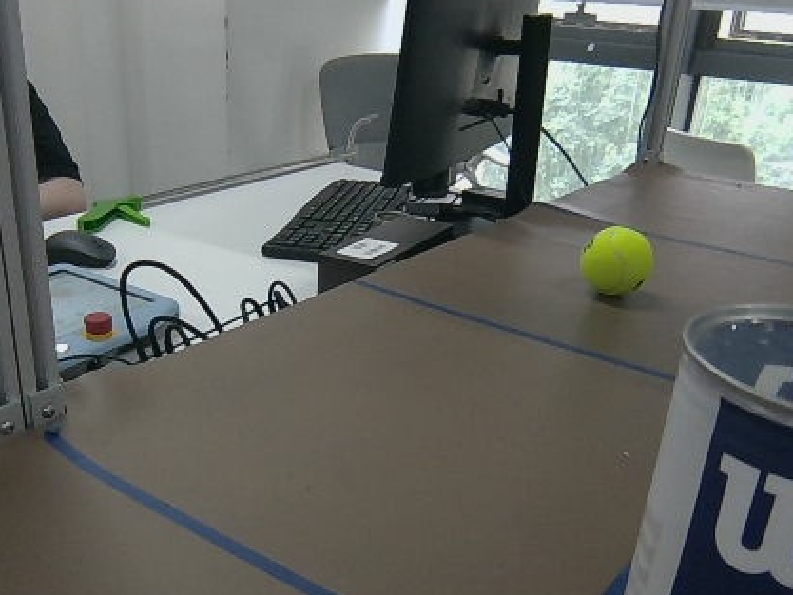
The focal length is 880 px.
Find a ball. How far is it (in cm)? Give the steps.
Location: (618, 257)
Opposite edges: (592, 286), (642, 236)
Span in the image = √((642 - 592)² + (286 - 236)²) = 71 px
Actual span ≈ 6.5 cm
Distance = focal length · actual span / span in the image = 880 · 6.5 / 71 = 80.6 cm
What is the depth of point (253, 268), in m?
1.225
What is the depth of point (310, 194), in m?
1.601
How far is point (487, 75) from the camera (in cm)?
128.3
